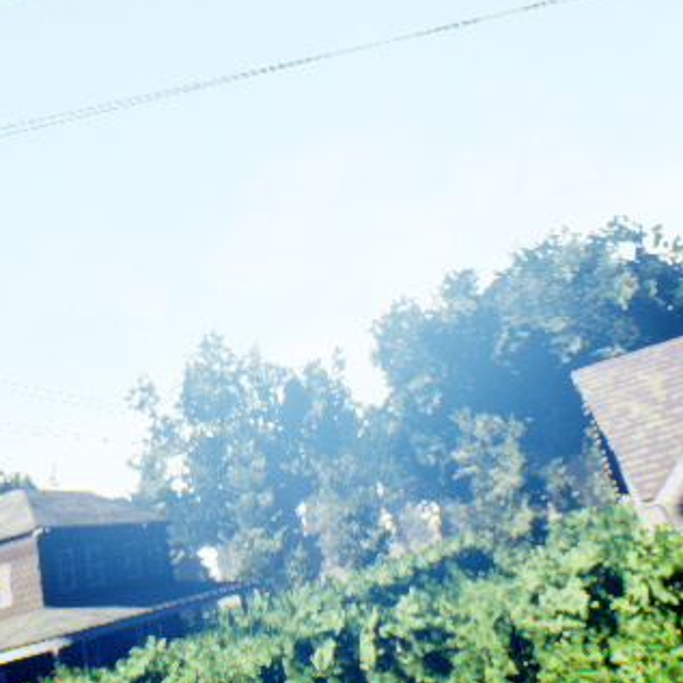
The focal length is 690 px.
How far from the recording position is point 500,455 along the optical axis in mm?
32295

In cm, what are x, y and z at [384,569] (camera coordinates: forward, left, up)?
(2851, -146, -877)

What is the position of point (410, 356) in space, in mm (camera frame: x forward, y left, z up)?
(59543, -5428, -996)

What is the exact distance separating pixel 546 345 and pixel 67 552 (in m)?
46.8

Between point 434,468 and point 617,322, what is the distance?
20570 millimetres

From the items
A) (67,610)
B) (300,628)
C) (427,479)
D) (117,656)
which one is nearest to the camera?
(300,628)

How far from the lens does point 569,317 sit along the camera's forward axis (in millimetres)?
67326

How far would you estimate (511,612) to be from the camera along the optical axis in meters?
10.6

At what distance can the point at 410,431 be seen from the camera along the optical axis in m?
61.3

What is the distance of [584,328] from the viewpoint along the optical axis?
6527 centimetres

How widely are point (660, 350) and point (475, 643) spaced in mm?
16957

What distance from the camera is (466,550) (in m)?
48.3

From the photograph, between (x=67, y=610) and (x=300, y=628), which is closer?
(x=300, y=628)

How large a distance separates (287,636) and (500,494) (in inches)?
860

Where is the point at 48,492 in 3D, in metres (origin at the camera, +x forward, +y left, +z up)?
(32.42, 14.07, -7.07)

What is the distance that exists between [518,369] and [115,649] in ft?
137

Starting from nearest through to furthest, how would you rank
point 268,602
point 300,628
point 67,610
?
point 300,628 < point 67,610 < point 268,602

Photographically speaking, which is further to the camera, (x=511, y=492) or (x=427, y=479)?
(x=427, y=479)

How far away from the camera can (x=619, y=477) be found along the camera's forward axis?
28.6 metres

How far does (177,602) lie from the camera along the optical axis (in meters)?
30.2

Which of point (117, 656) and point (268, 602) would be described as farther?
point (268, 602)

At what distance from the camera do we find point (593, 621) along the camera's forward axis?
10.5m

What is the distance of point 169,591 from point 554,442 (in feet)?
168
